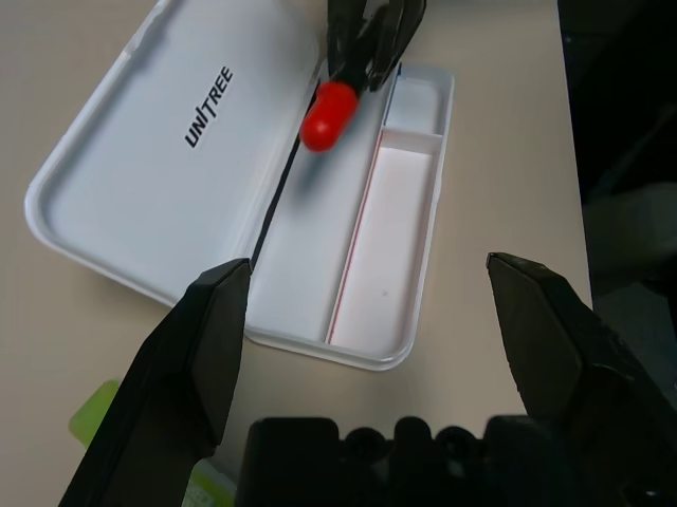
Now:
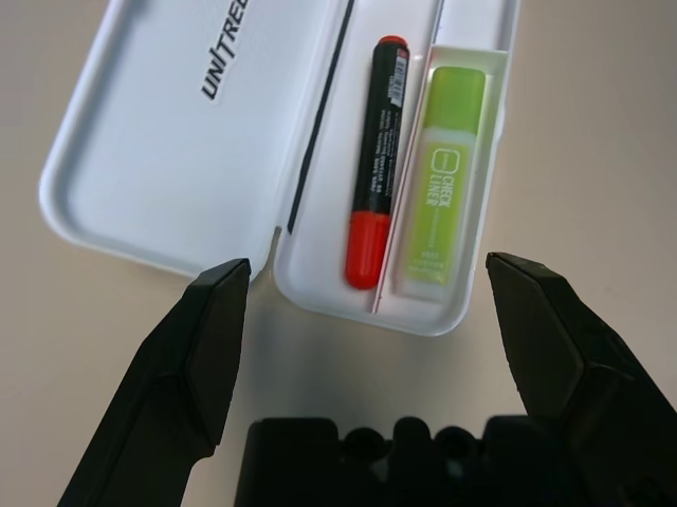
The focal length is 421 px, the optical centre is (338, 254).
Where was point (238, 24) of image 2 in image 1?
[222, 93]
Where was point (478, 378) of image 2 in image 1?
[422, 410]
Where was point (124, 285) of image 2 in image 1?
[79, 316]
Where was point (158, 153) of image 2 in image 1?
[140, 184]
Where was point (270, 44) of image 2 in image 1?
[246, 112]
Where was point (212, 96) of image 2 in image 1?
[193, 145]
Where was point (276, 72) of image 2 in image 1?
[250, 134]
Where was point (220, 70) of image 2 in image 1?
[203, 125]
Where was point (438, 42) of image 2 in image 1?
[387, 125]
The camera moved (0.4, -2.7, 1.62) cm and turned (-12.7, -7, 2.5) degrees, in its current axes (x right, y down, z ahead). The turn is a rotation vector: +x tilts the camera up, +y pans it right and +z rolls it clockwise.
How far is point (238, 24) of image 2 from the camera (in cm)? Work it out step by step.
Match in image 1: (222, 93)
Lens distortion: small
With the camera's turn undone = (222, 93) rotated by (12.7, 7, -2.5) degrees = (256, -14)
Parallax in y = -14 - 24 = -38 px
Pixels from centre = -14 - 254 = -268 px
Depth = (focal length * move down - pixels from centre * move ahead) / parallax = (421 * (-2.7) - (-268) * 1.62) / (-38) = (-1136.7 - (-434.16)) / (-38) = -702.54 / (-38) = 18.5 cm
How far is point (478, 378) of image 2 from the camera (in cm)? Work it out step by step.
Match in image 1: (422, 410)
Lens distortion: small
With the camera's turn undone = (422, 410) rotated by (12.7, 7, -2.5) degrees = (476, 309)
Parallax in y = 309 - 378 = -69 px
Pixels from centre = 309 - 254 = 55 px
Depth = (focal length * move down - pixels from centre * move ahead) / parallax = (421 * (-2.7) - 55 * 1.62) / (-69) = (-1136.7 - 89.1) / (-69) = -1225.8 / (-69) = 17.8 cm
